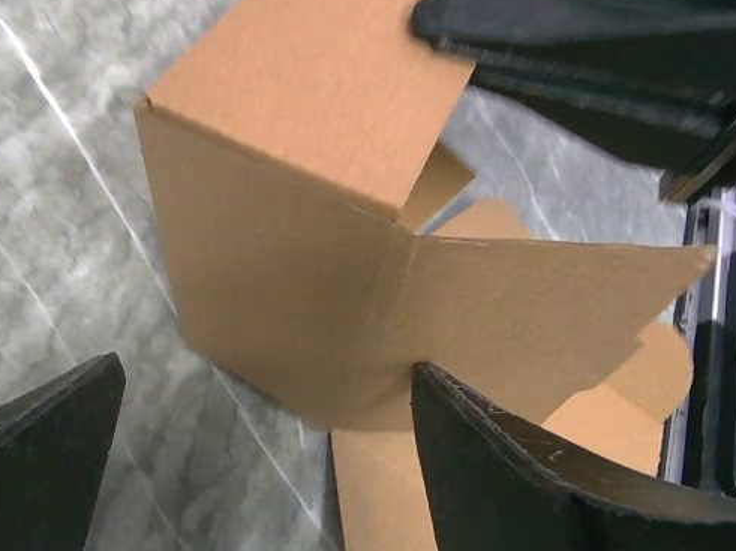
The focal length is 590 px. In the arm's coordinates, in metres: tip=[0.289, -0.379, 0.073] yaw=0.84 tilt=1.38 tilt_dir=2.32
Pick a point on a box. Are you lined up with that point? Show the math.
Box: at (297, 166)
Where the gripper would land if lowered straight down: (196, 427)
Offset right in the image ≈ -0.015 m, after correcting for the viewing angle (in raw pixels, the point is right of the landing spot)
Offset up in the image ≈ 0.024 m
Image right, in the arm's axes = (cos(yaw), sin(yaw)) = (cos(0.84), sin(0.84)) = (0.667, 0.745)
Image up, in the arm's axes = (-sin(yaw), cos(yaw)) = (-0.745, 0.667)
Move = offset right × image right + offset up × image up = -0.015 × (0.667, 0.745) + 0.024 × (-0.745, 0.667) = (-0.028, 0.005) m
New position = tip + move = (0.289, -0.379) + (-0.028, 0.005) = (0.261, -0.374) m
Length of the move = √((-0.028)² + 0.005²) = 0.028 m
Lined up (within 0.02 m)? 0.028 ≥ 0.02, so no
